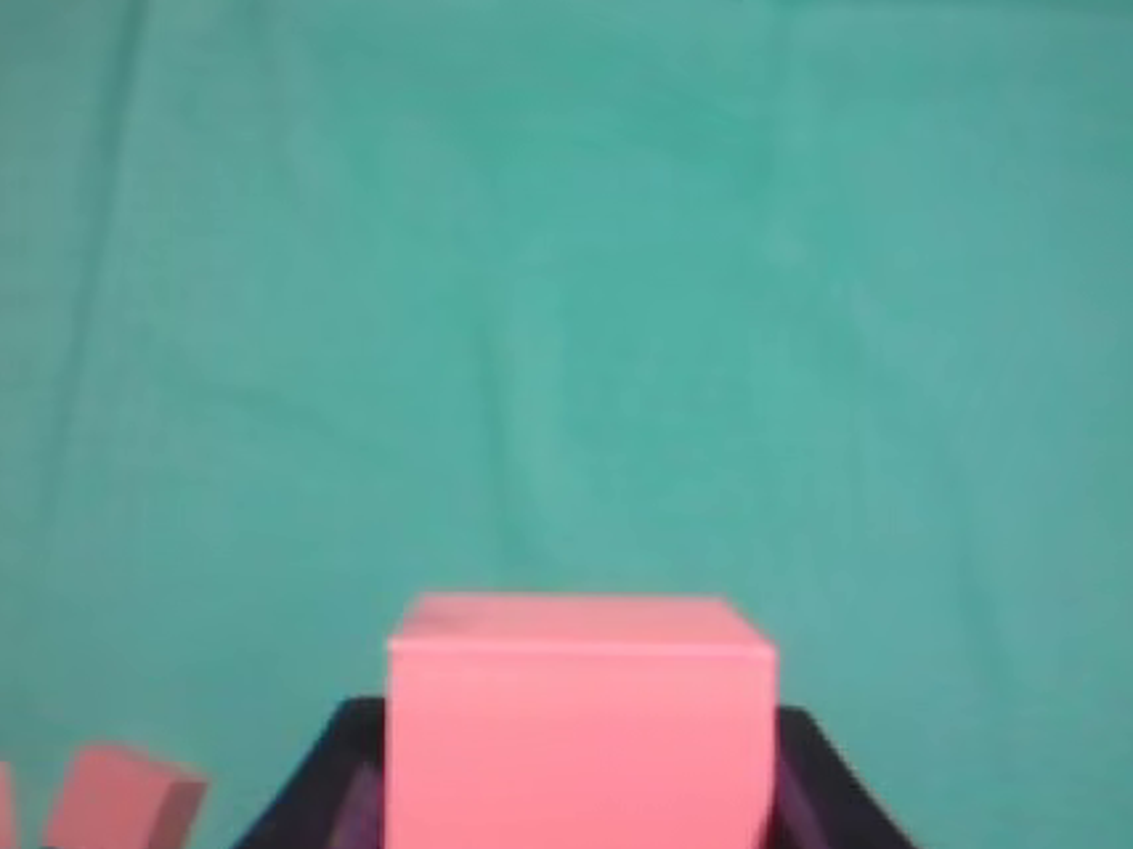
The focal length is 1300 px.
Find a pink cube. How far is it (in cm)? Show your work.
Position in the image: (577, 741)
Edges: (387, 808), (769, 816)
Size in the image = sqrt((769 - 387)^2 + (816 - 808)^2) = 382 px
Real size: about 2.9 cm
Distance from the camera = focal length * real size / size in the image = 1300 * 2.9 / 382 = 9.9 cm
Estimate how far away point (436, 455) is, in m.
0.416
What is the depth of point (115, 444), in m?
0.434
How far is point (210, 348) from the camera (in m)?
0.438
